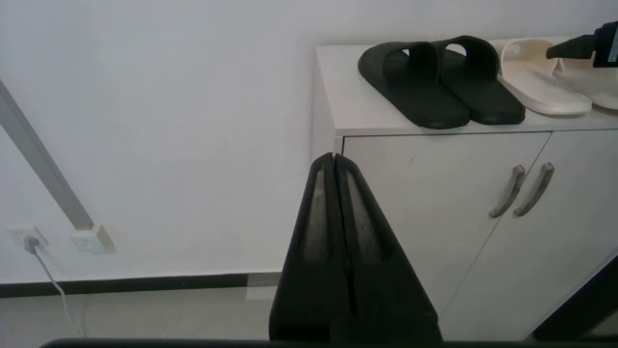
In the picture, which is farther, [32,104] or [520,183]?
[32,104]

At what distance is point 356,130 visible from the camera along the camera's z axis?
0.294 metres

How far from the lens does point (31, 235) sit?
27.73 inches

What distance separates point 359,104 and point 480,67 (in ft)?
0.579

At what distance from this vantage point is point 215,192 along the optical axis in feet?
2.190

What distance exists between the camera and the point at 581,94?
34.2 cm

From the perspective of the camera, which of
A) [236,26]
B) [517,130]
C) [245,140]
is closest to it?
[517,130]

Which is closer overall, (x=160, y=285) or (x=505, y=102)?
(x=505, y=102)

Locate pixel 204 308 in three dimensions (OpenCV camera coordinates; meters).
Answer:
(-0.277, 0.357, 0.844)

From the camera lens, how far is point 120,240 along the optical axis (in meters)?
0.737

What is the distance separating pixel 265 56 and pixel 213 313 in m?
0.677

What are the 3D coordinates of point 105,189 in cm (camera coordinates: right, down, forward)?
(-41.1, 2.8, 64.0)

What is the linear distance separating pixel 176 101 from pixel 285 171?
0.786 ft

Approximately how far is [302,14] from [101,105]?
36.6 centimetres

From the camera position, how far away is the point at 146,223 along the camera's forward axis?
0.709 metres

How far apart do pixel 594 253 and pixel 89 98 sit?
85.4cm

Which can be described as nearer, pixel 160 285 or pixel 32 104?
pixel 32 104

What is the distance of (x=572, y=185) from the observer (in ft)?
1.250

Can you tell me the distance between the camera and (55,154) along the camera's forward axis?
0.578 meters

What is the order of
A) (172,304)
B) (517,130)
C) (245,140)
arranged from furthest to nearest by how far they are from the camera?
(172,304)
(245,140)
(517,130)

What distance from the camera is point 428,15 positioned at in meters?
0.492

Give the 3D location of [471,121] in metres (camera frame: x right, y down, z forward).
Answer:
(0.166, -0.056, 0.315)

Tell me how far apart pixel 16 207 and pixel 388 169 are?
0.767 metres
